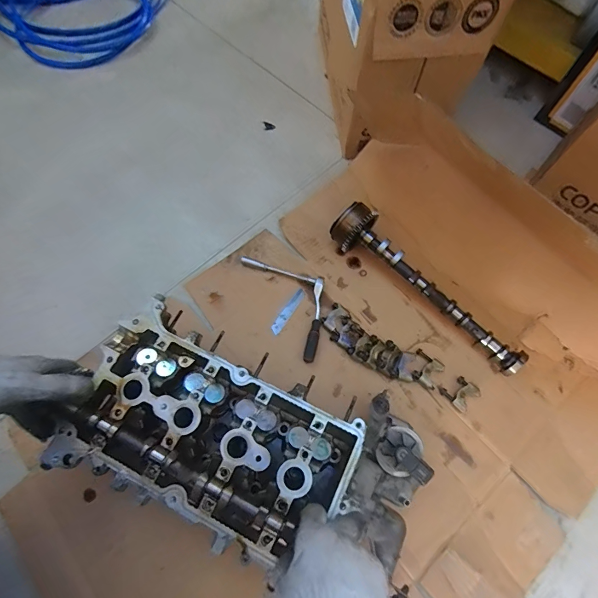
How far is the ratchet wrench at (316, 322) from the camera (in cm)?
62.2
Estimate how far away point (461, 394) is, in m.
0.56
